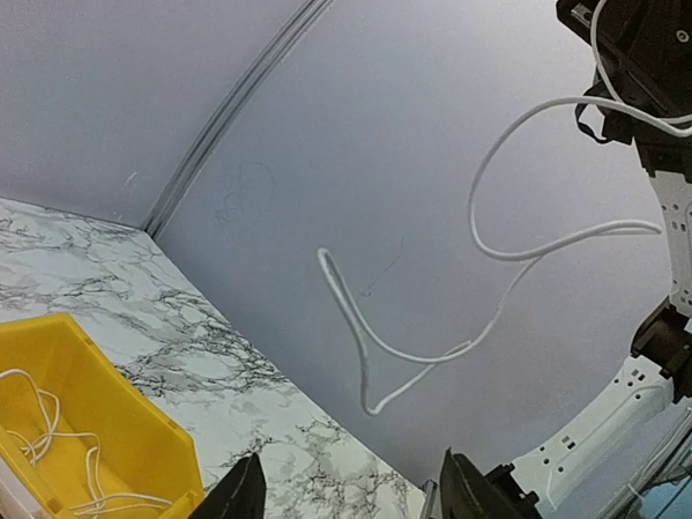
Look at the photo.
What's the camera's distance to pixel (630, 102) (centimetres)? Around 19.7 cm.
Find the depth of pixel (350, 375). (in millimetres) The depth is 617 mm.
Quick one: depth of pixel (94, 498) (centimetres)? Around 19.5 cm.
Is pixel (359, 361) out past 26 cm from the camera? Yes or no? yes
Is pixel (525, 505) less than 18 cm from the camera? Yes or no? no
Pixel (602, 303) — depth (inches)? Roughly 19.9 in from the viewpoint.
